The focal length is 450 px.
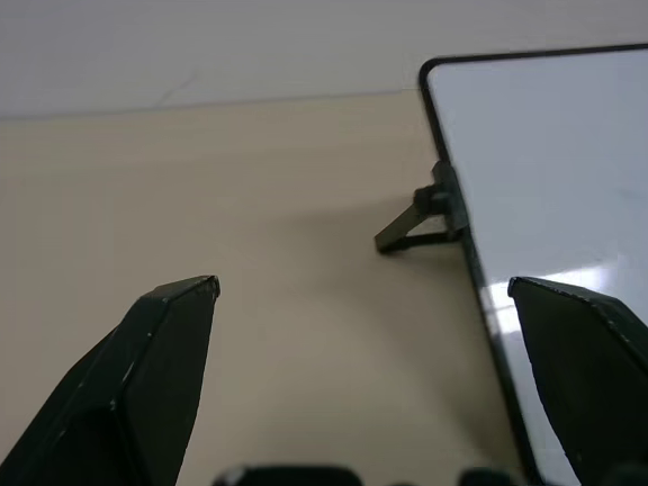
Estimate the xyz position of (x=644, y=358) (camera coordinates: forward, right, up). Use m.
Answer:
(0.064, 0.047, -0.017)

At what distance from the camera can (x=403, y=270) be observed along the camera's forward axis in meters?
0.281

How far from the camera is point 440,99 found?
0.677ft

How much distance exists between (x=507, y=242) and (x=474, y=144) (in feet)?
0.155

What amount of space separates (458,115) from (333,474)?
0.184 metres

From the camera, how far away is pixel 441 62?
212 mm

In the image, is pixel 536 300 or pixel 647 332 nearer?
pixel 647 332

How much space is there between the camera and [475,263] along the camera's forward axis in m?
0.183

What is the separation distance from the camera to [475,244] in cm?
18.5

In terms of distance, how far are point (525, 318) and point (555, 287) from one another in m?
0.012

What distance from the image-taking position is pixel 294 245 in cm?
29.5

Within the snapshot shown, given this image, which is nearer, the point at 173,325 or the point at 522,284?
the point at 173,325

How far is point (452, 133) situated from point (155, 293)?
159mm

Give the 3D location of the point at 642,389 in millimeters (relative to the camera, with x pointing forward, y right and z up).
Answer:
(62, 46, -21)

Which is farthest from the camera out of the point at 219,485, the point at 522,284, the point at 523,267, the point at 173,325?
the point at 523,267

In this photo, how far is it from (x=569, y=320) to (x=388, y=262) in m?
0.206

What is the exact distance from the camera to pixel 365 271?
0.282m

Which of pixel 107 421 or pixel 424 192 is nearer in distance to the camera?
pixel 107 421

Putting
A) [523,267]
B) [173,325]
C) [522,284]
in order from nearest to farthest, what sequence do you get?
[173,325] < [522,284] < [523,267]

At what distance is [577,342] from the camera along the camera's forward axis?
3.01 inches

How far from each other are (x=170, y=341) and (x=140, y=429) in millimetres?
15

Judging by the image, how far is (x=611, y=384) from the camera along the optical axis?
2.67 inches

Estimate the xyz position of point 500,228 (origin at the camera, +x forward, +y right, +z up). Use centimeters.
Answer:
(18.8, 7.5, 0.6)
